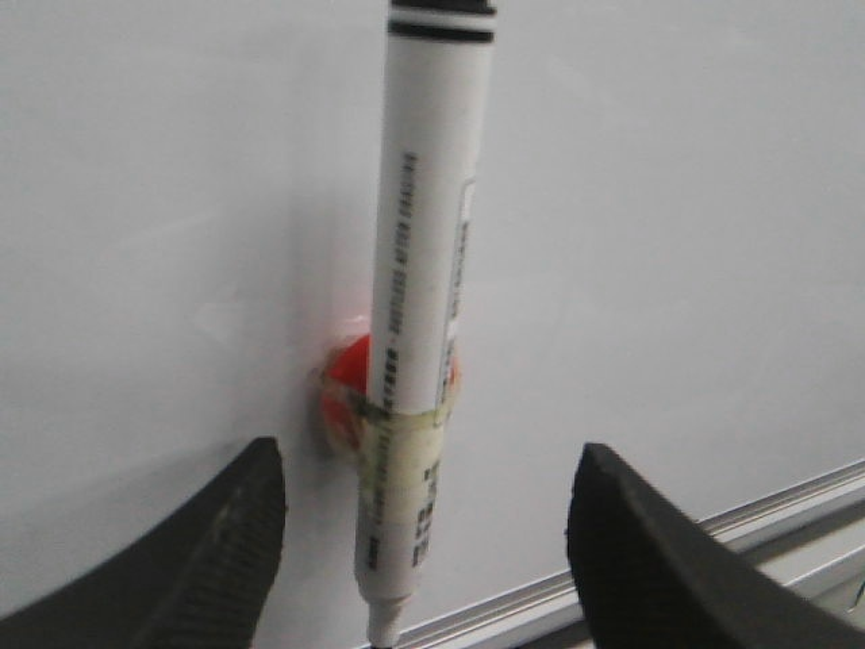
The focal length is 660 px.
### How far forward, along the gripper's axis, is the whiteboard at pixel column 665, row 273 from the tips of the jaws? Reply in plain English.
The whiteboard: 6.1 cm.

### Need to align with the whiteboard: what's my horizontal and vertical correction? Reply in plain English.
Translate 6.0 cm right and 1.8 cm up.

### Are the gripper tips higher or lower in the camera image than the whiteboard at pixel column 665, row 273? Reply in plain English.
The gripper tips are lower in the camera image.

